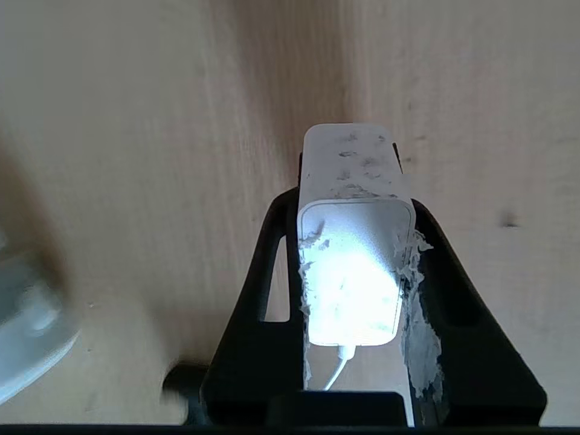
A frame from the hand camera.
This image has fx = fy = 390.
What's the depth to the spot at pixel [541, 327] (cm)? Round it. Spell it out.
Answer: Eighteen centimetres
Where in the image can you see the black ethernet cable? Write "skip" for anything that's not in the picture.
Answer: skip
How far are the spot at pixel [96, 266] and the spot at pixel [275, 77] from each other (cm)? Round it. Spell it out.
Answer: Thirteen centimetres
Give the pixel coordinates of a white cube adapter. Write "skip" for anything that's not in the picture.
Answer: [350, 266]
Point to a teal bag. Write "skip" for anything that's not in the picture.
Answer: skip
